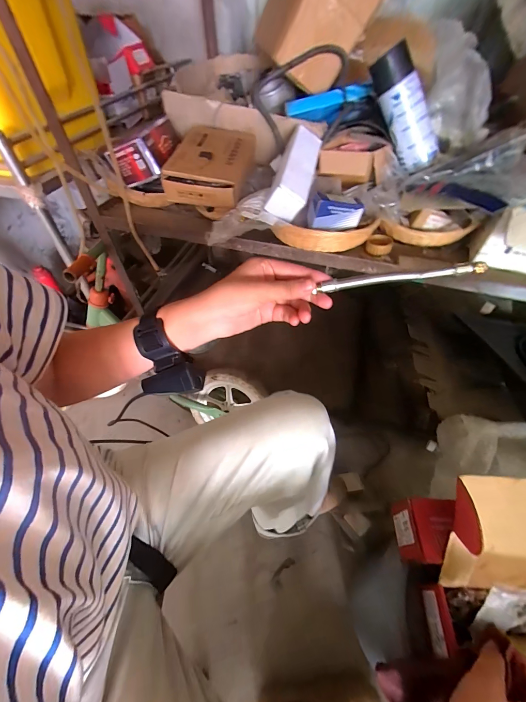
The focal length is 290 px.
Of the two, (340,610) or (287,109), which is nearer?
(287,109)

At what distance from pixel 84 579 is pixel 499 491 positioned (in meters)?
0.421

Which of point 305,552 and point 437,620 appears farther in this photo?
point 305,552

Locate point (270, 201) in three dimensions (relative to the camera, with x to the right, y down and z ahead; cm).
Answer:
(1.3, -25.3, 49.0)

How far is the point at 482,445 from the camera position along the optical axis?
0.541 metres

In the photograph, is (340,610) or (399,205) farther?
(340,610)

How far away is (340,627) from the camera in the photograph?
0.630 m

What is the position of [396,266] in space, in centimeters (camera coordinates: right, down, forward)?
(23.1, -14.6, 50.4)

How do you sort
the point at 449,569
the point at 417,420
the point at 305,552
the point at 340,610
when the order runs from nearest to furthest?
1. the point at 449,569
2. the point at 340,610
3. the point at 305,552
4. the point at 417,420

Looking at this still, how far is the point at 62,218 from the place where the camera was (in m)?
1.211

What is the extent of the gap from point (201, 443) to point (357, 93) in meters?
0.706

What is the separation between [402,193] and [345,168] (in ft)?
0.393

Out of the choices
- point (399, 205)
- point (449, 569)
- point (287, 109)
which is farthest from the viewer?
point (287, 109)

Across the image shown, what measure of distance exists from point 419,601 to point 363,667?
1.111ft

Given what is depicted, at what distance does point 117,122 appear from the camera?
84.3 cm

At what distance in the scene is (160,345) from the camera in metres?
0.305

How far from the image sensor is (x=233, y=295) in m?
0.286

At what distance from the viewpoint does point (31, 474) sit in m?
0.168

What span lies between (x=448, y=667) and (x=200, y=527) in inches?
12.35

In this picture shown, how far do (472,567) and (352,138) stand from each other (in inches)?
29.99

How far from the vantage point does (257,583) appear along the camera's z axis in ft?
2.320

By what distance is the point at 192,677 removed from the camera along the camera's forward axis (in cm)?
32.5

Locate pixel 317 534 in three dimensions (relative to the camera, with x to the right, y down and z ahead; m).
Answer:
(0.144, 0.484, 0.767)
